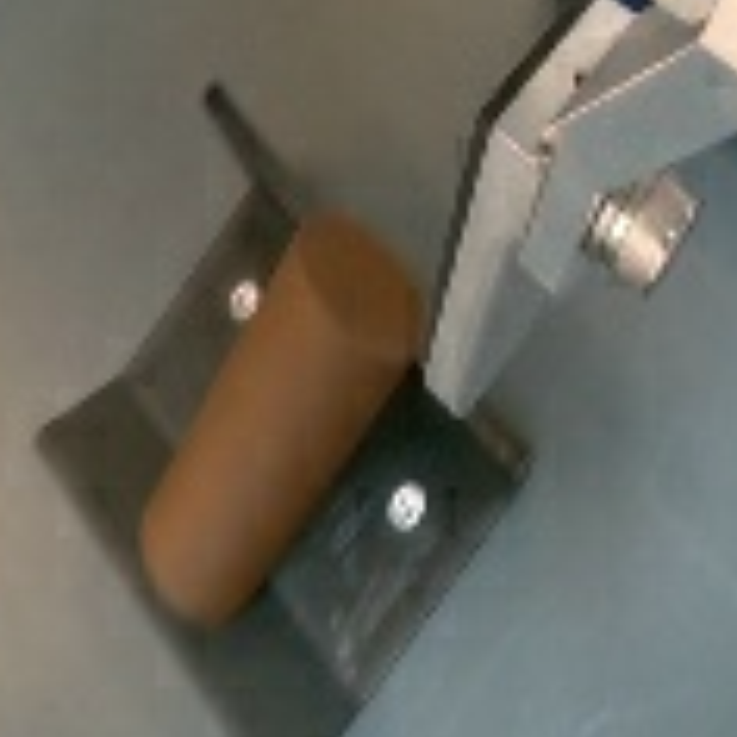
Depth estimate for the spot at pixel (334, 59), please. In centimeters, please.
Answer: I'd say 35.6 cm.
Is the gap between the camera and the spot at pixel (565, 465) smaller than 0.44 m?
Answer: yes
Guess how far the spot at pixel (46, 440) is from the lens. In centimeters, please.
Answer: Estimated at 31.5 cm.
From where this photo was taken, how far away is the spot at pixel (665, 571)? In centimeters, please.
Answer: It's roughly 32.5 cm from the lens.
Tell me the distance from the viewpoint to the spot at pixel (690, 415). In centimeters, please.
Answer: Around 33.0 cm.
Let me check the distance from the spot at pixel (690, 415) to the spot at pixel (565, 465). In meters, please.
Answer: approx 0.039 m
